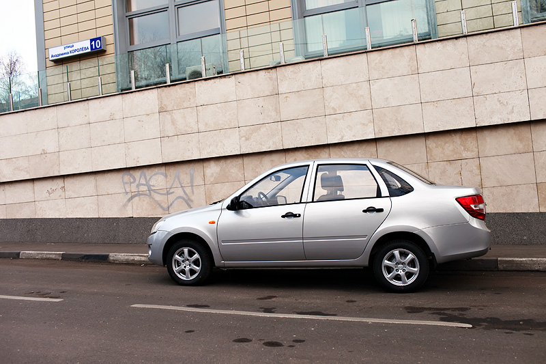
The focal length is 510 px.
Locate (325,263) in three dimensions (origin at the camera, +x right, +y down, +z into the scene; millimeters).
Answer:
(670, 1042, 6527)

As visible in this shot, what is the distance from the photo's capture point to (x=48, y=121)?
14477 mm

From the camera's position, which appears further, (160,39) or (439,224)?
(160,39)

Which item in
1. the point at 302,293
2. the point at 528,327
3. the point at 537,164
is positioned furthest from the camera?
the point at 537,164

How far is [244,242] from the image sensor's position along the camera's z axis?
6793 millimetres

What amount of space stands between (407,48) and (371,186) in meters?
5.99

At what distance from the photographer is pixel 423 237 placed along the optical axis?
6.16m

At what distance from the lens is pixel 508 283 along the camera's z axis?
6.79m

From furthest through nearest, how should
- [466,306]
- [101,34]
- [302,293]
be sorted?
[101,34], [302,293], [466,306]

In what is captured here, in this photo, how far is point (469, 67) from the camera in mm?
10859

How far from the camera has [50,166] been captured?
14.3m

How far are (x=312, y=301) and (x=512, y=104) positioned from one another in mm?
7006

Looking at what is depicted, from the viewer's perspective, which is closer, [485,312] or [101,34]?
[485,312]

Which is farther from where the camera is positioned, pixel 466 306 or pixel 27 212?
pixel 27 212

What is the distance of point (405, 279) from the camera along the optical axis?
20.5ft

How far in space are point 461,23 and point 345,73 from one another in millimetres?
2717

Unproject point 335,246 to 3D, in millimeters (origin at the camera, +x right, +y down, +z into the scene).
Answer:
(788, 818, 6422)

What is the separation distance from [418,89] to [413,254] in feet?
19.5

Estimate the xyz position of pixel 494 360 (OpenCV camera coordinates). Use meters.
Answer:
(1.65, 1.34, 3.80)

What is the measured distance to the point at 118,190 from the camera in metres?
13.8

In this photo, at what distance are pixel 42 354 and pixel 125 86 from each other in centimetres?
1080

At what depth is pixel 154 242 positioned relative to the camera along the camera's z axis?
23.9 feet

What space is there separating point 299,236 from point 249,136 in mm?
6262
